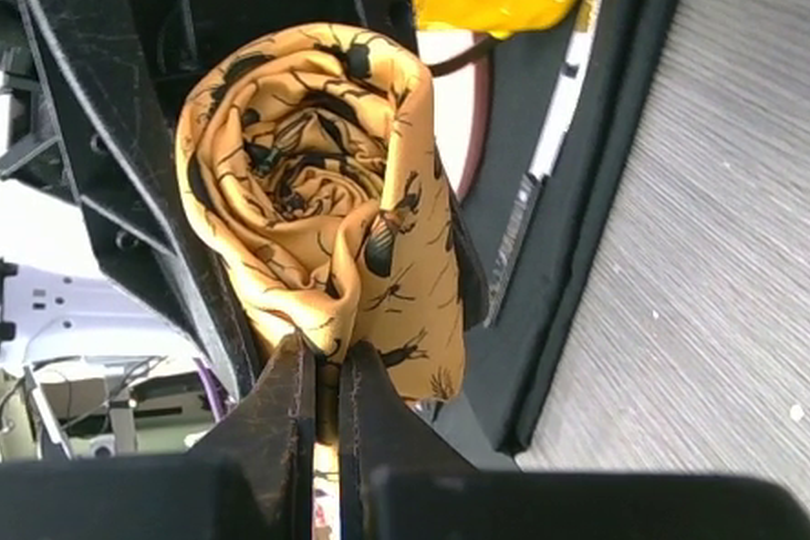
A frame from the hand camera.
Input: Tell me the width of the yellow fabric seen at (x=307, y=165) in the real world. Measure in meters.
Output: 0.050 meters
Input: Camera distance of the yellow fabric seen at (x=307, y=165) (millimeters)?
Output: 155 millimeters
